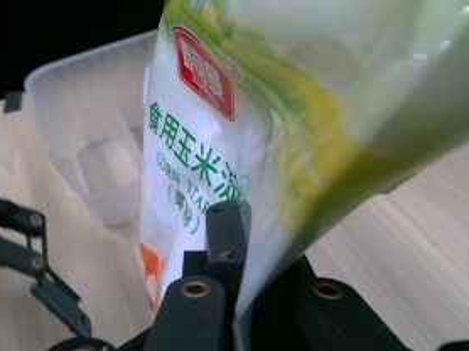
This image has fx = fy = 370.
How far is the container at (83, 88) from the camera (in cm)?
35.7
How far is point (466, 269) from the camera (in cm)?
26.9
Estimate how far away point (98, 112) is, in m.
0.386
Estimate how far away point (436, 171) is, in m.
0.334
